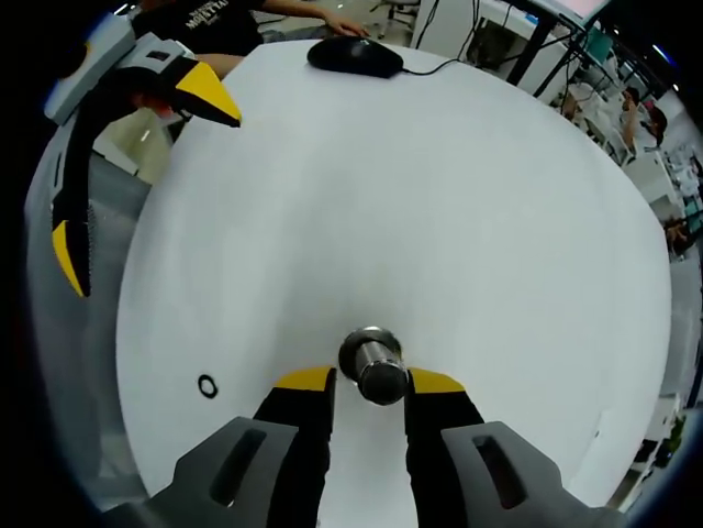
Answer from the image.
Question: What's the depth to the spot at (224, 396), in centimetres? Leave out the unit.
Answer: 12.8

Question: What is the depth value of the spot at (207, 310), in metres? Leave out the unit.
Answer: 0.139

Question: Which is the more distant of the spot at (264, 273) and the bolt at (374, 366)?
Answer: spot at (264, 273)

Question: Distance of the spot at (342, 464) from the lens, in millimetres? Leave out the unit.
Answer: 122

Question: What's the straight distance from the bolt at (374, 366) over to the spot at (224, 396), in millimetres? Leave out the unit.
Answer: 128

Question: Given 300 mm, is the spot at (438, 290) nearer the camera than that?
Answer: yes

